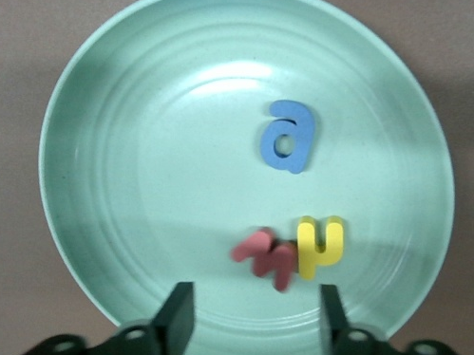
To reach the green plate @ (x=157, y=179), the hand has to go left.
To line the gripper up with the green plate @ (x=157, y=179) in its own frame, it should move 5.6 cm left and 5.6 cm up.
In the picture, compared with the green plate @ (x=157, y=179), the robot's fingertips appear lower.
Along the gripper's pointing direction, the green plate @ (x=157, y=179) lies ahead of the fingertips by 4.1 cm.
